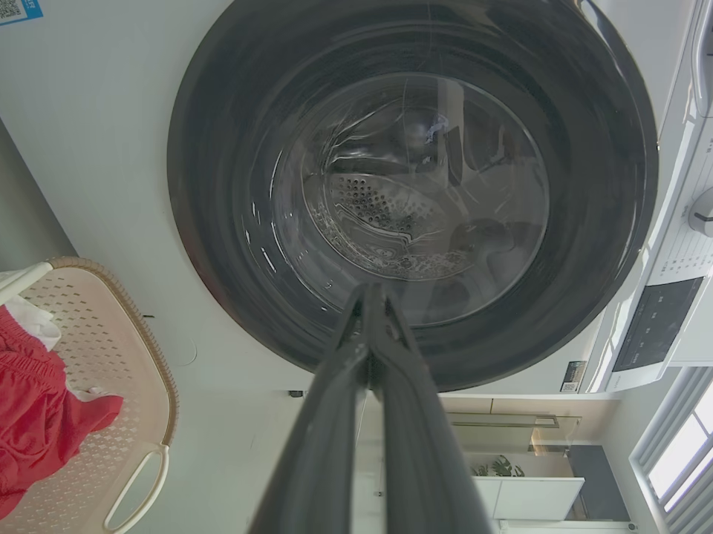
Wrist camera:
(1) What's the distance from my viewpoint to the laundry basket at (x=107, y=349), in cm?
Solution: Approximately 44.3 centimeters.
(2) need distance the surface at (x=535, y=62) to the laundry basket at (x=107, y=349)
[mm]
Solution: Around 542 millimeters.
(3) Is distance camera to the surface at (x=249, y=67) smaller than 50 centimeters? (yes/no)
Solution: yes
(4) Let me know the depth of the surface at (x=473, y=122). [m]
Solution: It's roughly 0.336 meters from the lens.
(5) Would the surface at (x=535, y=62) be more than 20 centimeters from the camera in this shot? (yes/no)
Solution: yes
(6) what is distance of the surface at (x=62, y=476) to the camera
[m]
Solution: I'd say 0.448 meters.
